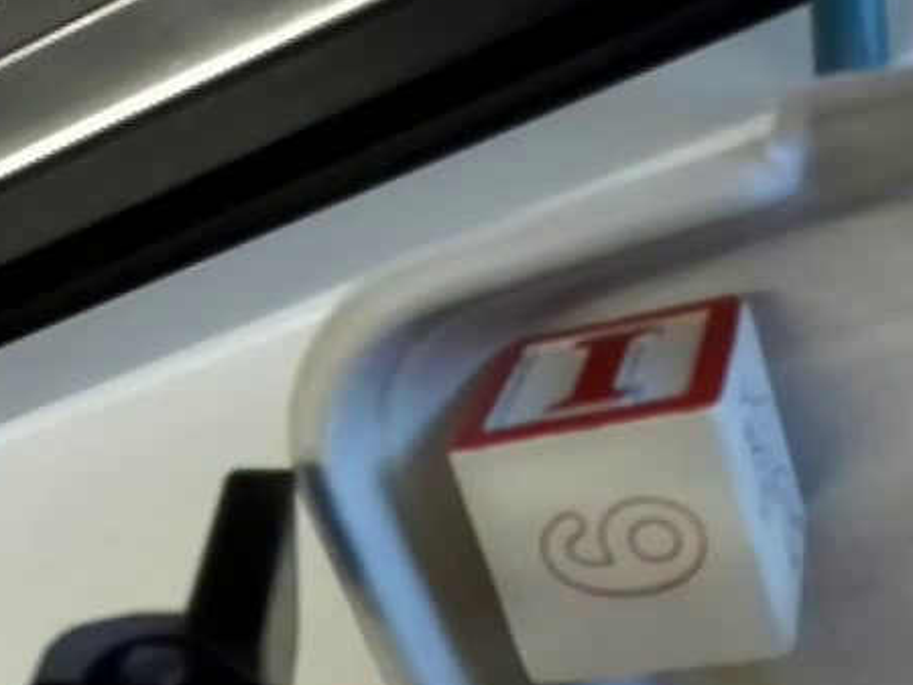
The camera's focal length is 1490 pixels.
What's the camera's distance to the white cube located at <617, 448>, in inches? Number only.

6.0

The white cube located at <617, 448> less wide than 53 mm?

yes

